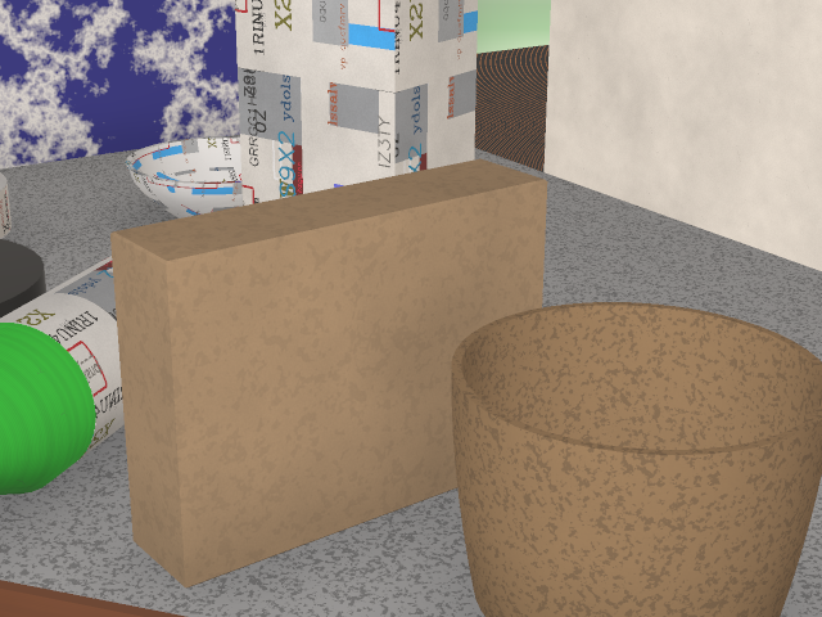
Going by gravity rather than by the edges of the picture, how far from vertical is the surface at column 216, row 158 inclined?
approximately 35 degrees
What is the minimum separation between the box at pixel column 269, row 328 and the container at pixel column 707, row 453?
approximately 26 mm
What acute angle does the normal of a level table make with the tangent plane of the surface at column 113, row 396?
approximately 0 degrees
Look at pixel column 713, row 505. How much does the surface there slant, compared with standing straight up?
approximately 3 degrees
